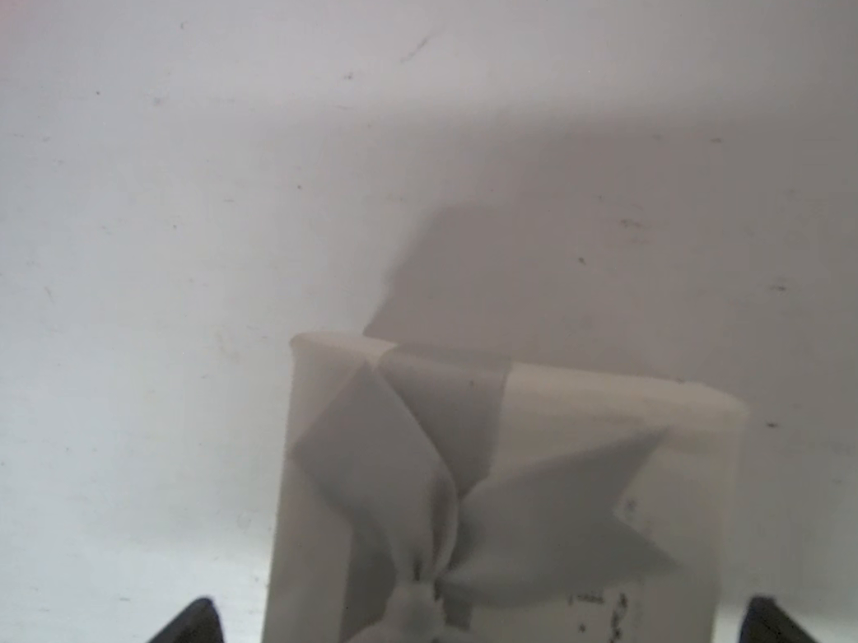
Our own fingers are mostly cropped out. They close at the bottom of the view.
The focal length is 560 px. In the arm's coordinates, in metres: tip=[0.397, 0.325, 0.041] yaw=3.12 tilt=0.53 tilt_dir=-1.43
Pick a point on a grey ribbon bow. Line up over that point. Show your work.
Grey ribbon bow: at (422, 575)
Going straight down, the gripper lands at: (484, 628)
Error right in the picture ≈ -0.008 m
Error up in the picture ≈ 0.013 m
Picture right, in the arm's axes = (cos(yaw), sin(yaw)) = (cos(3.12), sin(3.12)) = (-1.000, 0.022)
Picture up, in the arm's axes = (-sin(yaw), cos(yaw)) = (-0.022, -1.000)
Move = error right × picture right + error up × picture up = -0.008 × (-1.000, 0.022) + 0.013 × (-0.022, -1.000) = (0.008, -0.013) m
Target = tip + move = (0.397, 0.325) + (0.008, -0.013) = (0.405, 0.312) m
Length of the move = √(0.008² + (-0.013)²) = 0.015 m
Lined up before moving (within 0.02 m)? 0.015 < 0.02, so yes
